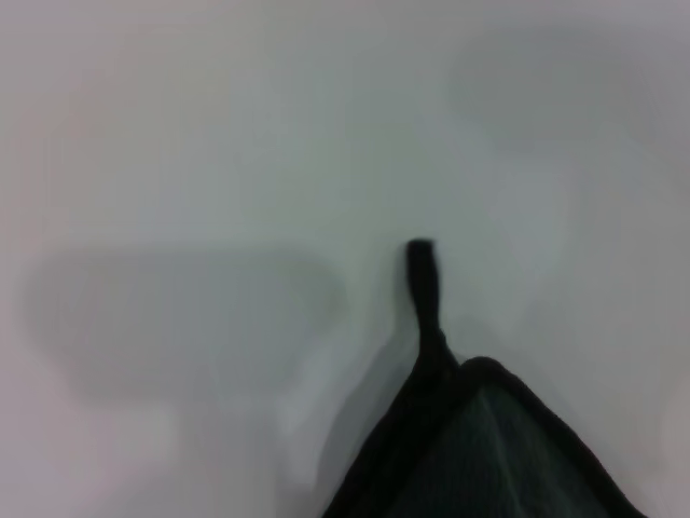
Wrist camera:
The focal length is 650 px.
Calculate the distance from point (639, 482) to point (17, 28). Give it in cm. Round it. Return JSON.
Answer:
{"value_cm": 27}
Calculate the distance from point (685, 442) to point (688, 393). Give it in cm. Round it. Return JSON.
Answer:
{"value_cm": 2}
Report the depth value at point (17, 28). Give it in cm. Round it. Return JSON.
Answer:
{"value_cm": 24}
Is distance camera to point (688, 393) smaller than 60 cm? Return JSON.
Answer:
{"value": true}
Estimate how far from the lens point (639, 482) is. Give it in cm. Round it. Return JSON.
Answer:
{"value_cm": 23}
